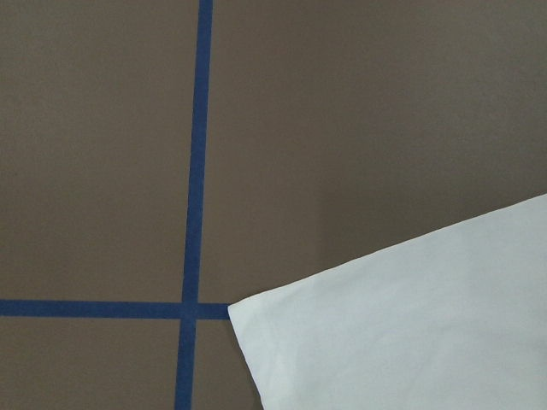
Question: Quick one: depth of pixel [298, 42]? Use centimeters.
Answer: Roughly 24.3 centimeters.

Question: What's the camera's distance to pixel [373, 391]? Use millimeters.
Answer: Roughly 201 millimeters.

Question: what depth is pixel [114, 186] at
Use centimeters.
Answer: Roughly 21.9 centimeters.

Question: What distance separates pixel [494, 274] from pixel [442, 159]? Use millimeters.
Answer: Roughly 70 millimeters.

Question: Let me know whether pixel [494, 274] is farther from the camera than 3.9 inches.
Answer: Yes.

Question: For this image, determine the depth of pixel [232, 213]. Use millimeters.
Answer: Roughly 219 millimeters.

